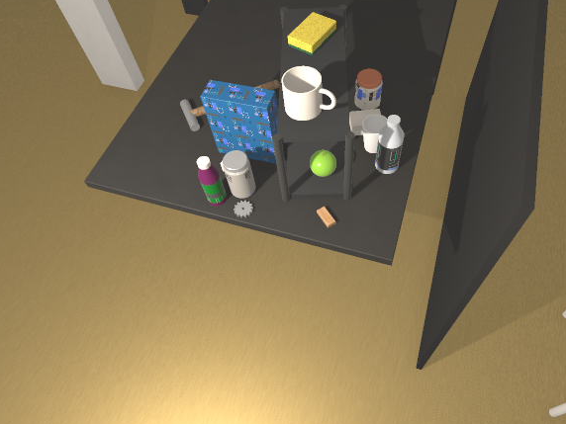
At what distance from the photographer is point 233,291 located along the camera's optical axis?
1922 mm

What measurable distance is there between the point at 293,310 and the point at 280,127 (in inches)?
41.17

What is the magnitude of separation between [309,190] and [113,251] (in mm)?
1254

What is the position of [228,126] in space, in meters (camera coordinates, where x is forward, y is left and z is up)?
(1.161, 0.139, 0.219)

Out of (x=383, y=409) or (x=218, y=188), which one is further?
(x=383, y=409)

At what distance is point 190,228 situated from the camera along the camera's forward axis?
210.2 centimetres

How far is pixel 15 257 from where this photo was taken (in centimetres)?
211.0

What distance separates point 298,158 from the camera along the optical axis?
1217 mm

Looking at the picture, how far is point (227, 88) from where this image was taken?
43.44 inches

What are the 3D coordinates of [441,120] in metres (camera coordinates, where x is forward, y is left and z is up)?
(2.303, -0.818, 0.474)

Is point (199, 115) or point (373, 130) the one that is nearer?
point (373, 130)

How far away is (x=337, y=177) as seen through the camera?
3.848 feet

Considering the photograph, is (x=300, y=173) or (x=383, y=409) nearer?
(x=300, y=173)

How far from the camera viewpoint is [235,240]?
2.048 metres

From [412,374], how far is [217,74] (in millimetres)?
1264

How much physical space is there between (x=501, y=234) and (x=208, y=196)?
67.8cm

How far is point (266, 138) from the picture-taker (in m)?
1.155
